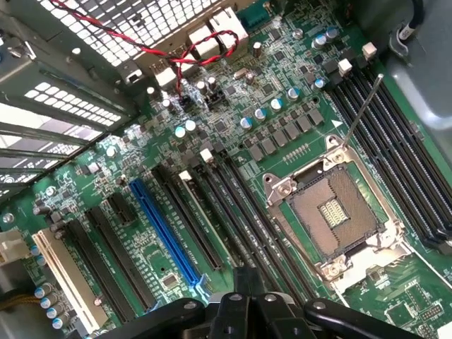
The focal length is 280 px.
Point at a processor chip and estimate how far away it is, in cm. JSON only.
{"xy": [337, 219], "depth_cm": 21.0}
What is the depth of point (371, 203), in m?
0.21
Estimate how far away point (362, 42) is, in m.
0.21
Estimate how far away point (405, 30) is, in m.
0.18
